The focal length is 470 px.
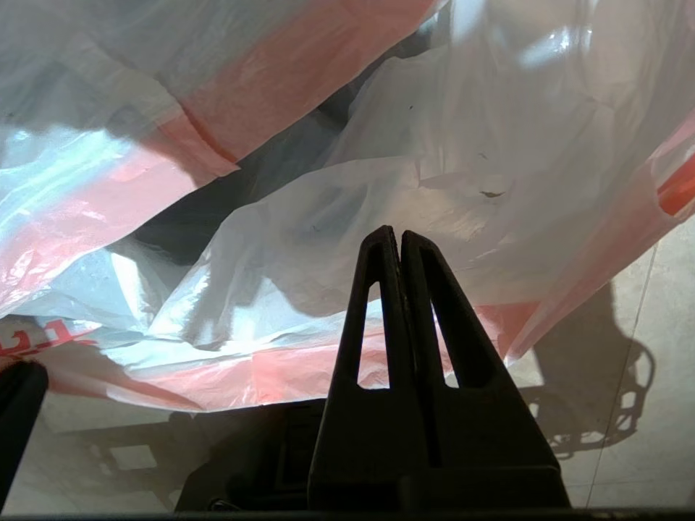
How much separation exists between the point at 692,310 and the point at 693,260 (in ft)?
0.261

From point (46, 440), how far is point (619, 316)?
2.786 feet

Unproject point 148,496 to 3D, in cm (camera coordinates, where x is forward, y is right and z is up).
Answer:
(82.3, -34.9, -41.2)

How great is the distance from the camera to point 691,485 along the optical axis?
760 mm

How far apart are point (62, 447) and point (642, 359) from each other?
867mm

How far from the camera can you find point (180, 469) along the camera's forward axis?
0.772 metres

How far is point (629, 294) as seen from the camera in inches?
21.13

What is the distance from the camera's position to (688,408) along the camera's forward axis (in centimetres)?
65.0

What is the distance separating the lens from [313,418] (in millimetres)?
558

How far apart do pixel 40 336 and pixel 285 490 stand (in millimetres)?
388

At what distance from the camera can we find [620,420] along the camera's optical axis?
66.9 cm

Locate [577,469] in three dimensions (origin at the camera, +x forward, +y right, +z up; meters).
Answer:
(0.744, 0.374, -0.341)

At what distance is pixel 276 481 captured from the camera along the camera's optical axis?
1.712 ft

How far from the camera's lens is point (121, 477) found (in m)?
0.793

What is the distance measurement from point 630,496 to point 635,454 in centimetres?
12.7

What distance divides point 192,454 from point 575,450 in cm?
60.0

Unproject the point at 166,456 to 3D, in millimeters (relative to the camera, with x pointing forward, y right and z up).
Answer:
(753, -289, -313)

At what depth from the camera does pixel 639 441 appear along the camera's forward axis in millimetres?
697
